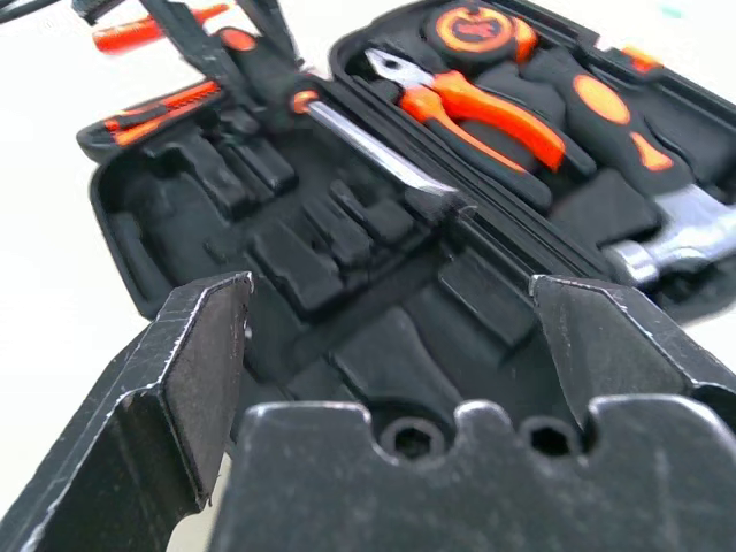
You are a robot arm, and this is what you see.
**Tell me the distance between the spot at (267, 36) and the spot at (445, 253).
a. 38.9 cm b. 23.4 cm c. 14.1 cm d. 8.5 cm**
c.

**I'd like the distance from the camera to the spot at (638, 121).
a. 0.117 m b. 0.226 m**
b.

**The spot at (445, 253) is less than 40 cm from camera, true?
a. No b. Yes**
b.

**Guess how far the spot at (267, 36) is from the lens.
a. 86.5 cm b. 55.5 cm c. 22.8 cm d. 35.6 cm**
c.

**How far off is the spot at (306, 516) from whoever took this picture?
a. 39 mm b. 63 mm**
a.

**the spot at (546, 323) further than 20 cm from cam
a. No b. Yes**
a.

